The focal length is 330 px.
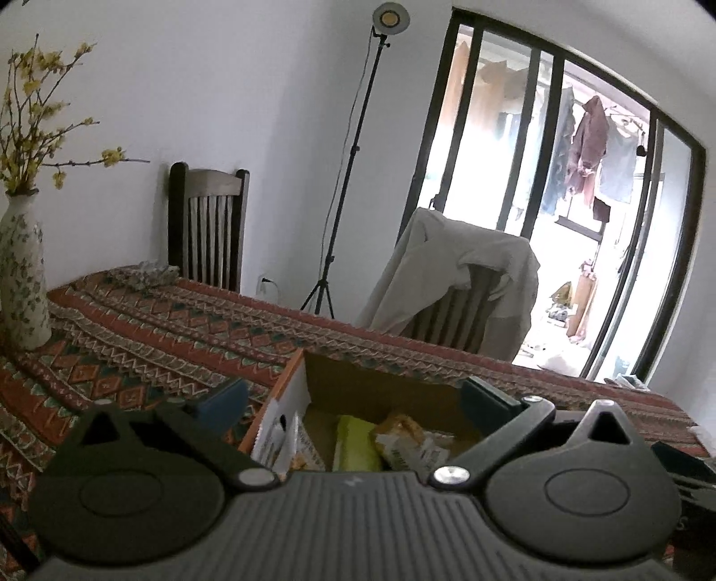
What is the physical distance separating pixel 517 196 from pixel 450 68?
0.903 metres

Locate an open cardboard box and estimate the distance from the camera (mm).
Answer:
(380, 384), 347 mm

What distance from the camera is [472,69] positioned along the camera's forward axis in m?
1.588

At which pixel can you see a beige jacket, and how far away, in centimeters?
[452, 277], 110.3 centimeters

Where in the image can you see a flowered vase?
(19,277)

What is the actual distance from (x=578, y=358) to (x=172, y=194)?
3.174m

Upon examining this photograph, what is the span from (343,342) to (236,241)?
692 mm

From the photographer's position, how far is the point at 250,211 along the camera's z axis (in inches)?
47.71

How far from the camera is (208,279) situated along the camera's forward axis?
938 mm

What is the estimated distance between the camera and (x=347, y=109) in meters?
1.593

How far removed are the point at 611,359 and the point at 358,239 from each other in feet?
7.333

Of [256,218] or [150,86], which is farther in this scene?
[256,218]

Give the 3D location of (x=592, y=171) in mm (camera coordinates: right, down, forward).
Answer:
(2085, -1116, 2252)

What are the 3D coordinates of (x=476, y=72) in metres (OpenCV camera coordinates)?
(0.774, -1.444, 1.681)

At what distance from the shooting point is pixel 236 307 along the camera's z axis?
1.839ft

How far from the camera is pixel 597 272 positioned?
326.1 centimetres

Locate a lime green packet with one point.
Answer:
[356,444]

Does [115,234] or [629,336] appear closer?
[115,234]

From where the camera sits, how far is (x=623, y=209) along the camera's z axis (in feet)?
7.673

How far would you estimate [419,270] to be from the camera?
1.118 meters

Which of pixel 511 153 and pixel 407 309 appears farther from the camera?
pixel 511 153
